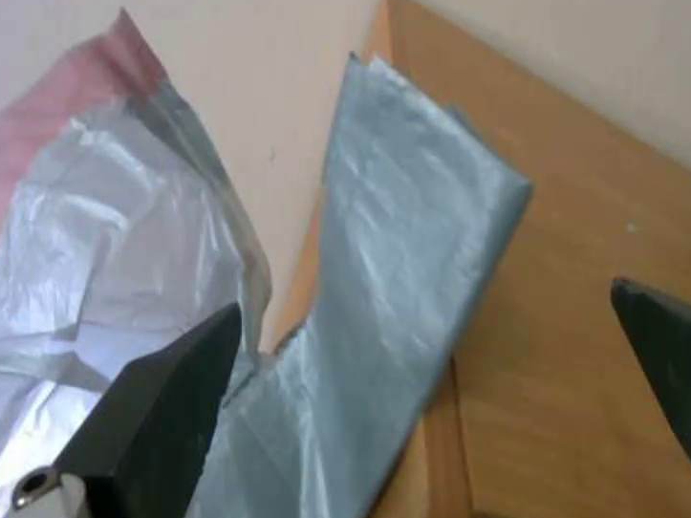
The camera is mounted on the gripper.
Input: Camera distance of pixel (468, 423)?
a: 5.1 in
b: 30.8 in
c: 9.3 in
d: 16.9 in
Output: a: 5.1 in
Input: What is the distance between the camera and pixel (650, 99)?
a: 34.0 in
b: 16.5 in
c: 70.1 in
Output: b: 16.5 in
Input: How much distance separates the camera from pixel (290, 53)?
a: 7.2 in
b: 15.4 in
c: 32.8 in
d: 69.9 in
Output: b: 15.4 in
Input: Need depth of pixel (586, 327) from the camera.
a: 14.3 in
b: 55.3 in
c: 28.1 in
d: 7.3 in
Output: d: 7.3 in
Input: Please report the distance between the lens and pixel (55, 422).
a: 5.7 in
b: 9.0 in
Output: a: 5.7 in
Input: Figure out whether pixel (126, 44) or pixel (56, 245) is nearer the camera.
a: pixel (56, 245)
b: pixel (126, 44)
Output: a: pixel (56, 245)
